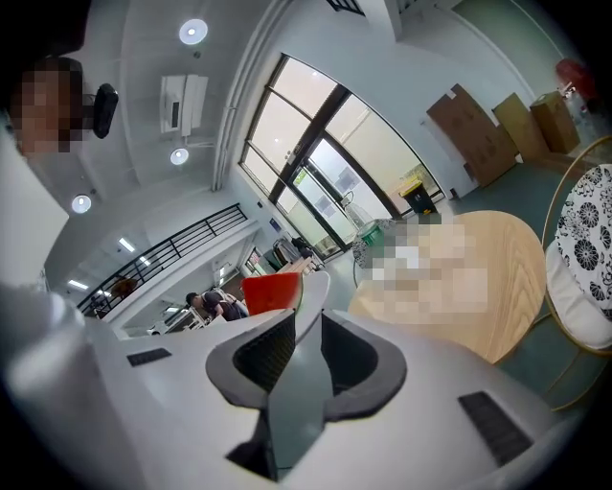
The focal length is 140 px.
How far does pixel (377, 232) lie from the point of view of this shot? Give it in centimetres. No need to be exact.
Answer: Estimated at 50 cm.
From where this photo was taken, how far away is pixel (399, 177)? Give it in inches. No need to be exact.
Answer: Close to 84 in.
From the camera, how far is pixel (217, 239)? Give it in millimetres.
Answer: That's 3905 mm.
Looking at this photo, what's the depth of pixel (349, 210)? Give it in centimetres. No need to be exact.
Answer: Somewhere near 53 cm.
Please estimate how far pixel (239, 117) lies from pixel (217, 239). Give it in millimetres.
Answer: Looks like 3421 mm.
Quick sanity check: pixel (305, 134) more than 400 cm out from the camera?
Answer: No
